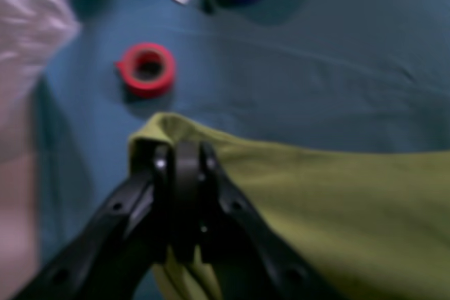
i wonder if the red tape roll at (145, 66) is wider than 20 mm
Yes
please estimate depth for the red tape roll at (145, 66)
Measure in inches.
10.2 in
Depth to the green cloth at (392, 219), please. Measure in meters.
0.197 m
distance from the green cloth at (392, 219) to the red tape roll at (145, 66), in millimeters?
237 mm
